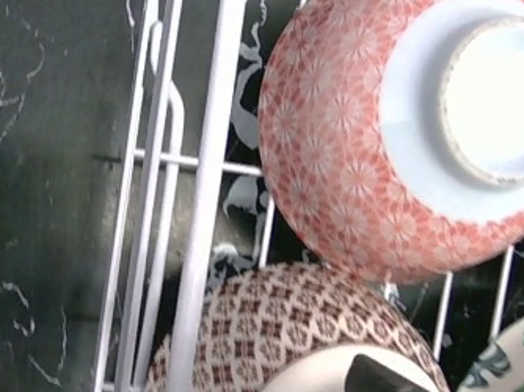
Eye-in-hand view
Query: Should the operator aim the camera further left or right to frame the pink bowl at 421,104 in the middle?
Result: right
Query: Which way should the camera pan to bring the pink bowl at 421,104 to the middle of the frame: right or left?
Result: right
